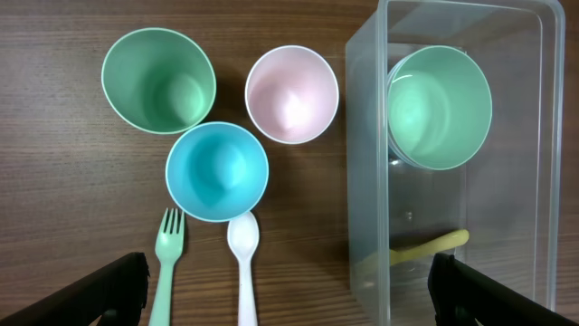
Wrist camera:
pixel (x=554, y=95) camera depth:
272 mm
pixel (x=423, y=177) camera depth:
357 mm
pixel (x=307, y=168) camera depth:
325 mm
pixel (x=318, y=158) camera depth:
327 mm
